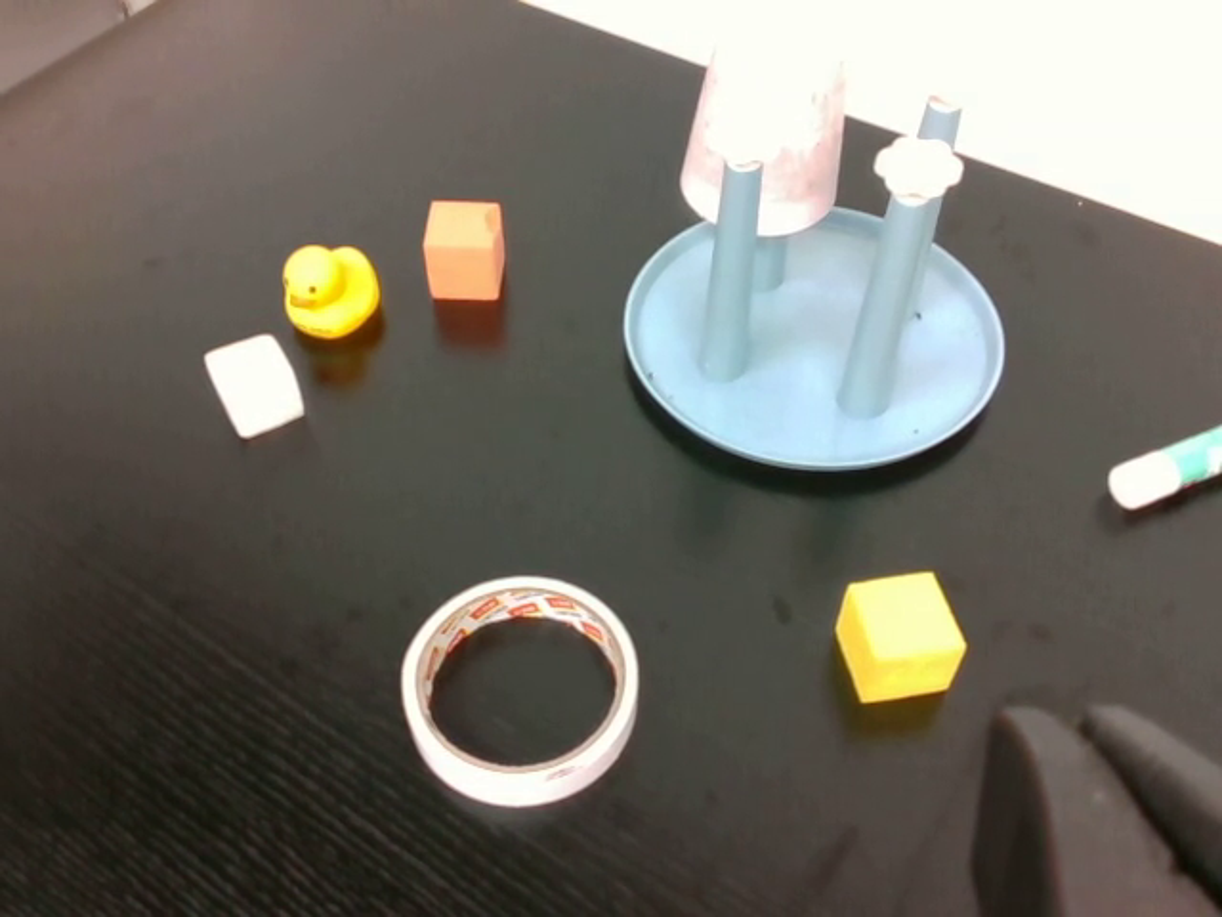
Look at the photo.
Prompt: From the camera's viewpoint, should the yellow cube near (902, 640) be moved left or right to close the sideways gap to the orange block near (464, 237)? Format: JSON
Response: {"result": "left"}

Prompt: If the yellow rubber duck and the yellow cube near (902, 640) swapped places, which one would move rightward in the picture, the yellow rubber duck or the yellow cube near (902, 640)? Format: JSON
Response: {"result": "the yellow rubber duck"}

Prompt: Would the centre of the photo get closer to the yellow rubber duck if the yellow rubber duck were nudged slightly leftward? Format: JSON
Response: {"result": "no"}

